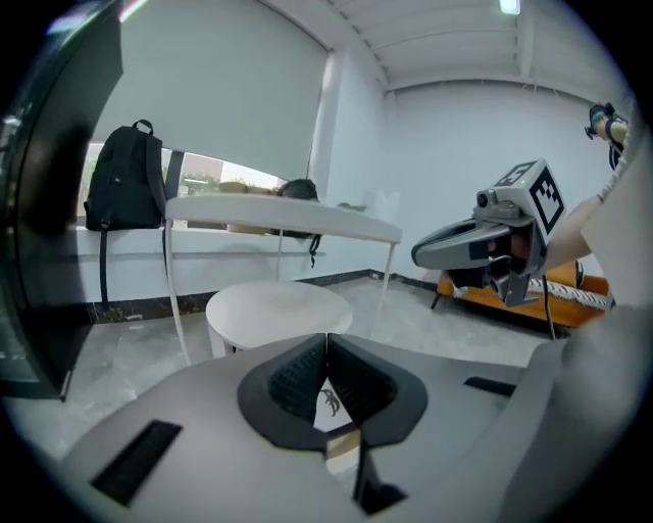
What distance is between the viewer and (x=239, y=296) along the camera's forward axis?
46.4 centimetres

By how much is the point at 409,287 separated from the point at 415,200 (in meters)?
1.01

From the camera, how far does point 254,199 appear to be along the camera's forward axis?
142 millimetres

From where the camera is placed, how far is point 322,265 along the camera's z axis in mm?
1232

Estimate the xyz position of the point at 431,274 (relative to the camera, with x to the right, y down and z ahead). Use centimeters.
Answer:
(119.9, 18.6, 155.8)

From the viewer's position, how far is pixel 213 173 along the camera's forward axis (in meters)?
0.74

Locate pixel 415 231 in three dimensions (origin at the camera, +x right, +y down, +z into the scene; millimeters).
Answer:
(1050, -309, 1640)

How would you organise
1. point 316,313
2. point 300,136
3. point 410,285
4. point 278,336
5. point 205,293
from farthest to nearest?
point 410,285 → point 300,136 → point 205,293 → point 316,313 → point 278,336

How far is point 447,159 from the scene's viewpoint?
1335 millimetres

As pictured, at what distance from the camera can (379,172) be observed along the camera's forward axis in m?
1.67

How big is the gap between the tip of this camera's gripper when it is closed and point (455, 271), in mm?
169

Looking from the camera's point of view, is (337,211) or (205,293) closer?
(337,211)

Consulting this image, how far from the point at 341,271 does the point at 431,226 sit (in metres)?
1.15

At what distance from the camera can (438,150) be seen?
137.8 cm

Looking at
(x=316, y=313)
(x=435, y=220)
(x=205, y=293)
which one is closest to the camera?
(x=316, y=313)

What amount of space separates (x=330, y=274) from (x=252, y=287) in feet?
2.73

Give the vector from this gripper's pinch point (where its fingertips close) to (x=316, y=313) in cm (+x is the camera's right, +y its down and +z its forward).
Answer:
(-3.3, 10.8, 32.9)

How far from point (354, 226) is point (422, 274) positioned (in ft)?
5.96

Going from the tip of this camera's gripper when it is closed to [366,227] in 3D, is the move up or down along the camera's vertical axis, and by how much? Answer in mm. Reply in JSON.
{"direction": "up", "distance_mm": 92}

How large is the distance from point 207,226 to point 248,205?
35.97 inches

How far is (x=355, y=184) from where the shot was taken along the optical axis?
135.8cm

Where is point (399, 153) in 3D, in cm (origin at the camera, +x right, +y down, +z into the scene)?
(95.1, -134.0, 166.2)

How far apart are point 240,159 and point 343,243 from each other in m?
1.02

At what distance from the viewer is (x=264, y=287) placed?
1.900ft

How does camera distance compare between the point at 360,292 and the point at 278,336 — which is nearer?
the point at 278,336

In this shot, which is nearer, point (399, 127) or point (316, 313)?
point (316, 313)

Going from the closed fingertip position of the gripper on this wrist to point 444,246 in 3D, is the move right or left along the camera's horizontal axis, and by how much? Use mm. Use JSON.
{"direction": "right", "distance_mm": 104}
